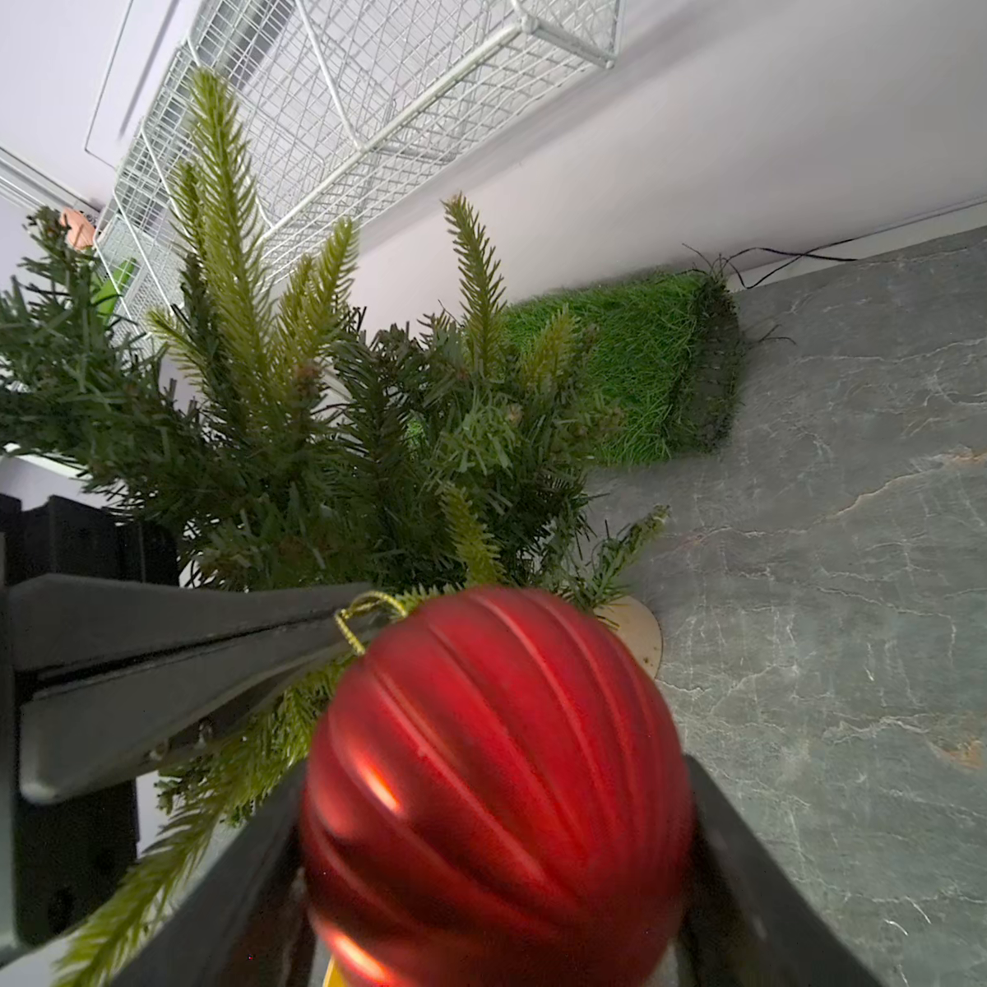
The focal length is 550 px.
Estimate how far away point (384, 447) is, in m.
0.22
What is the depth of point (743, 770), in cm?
32.9
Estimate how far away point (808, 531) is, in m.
0.35
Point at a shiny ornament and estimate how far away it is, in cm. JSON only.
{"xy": [496, 803], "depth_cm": 6.7}
